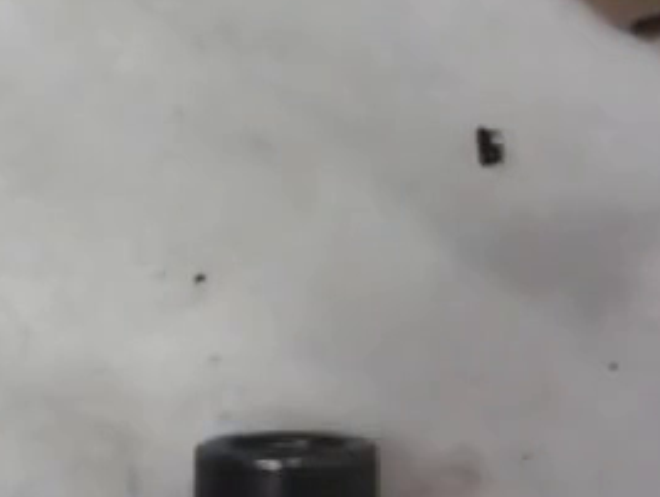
Q: What distance is there between the spot at pixel (206, 161) and the spot at pixel (441, 139)? [inches] No need to be exact. Format: JSON
A: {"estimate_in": 1}
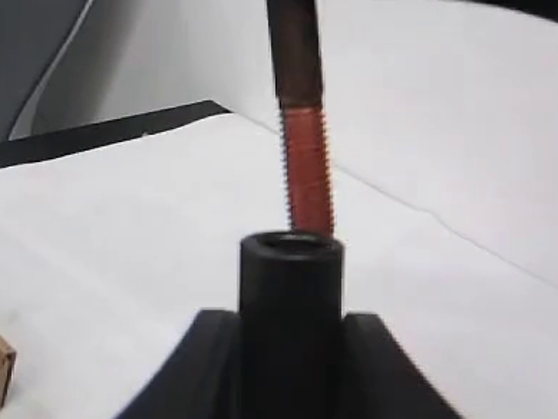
Q: What distance is there between the sleeve at (287, 290) and the spot at pixel (431, 250)? [inches] No need to be exact. Format: JSON
A: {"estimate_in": 24}
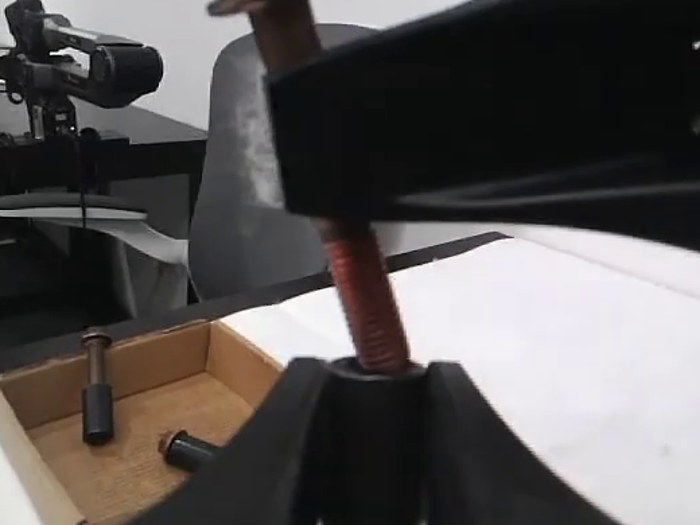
Q: What distance is there between the rust-coloured hex-head metal bolt at (361, 294) and the open brown cardboard box at (136, 361)? [inches] No need to be exact. Format: JSON
A: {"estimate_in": 16}
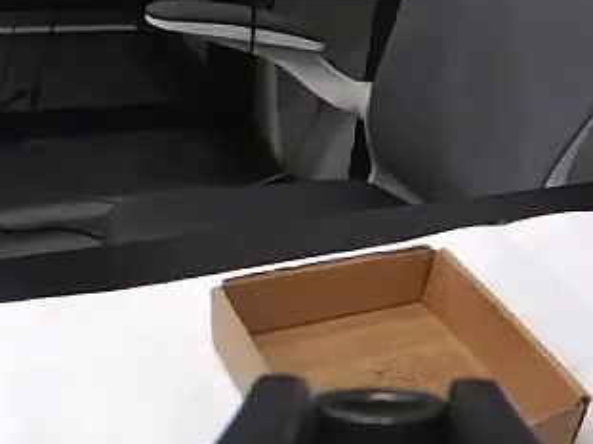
Q: What distance is there between the spot at pixel (216, 48) and the spot at pixel (46, 231)? [inches] No need to be exact. Format: JSON
A: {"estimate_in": 27}
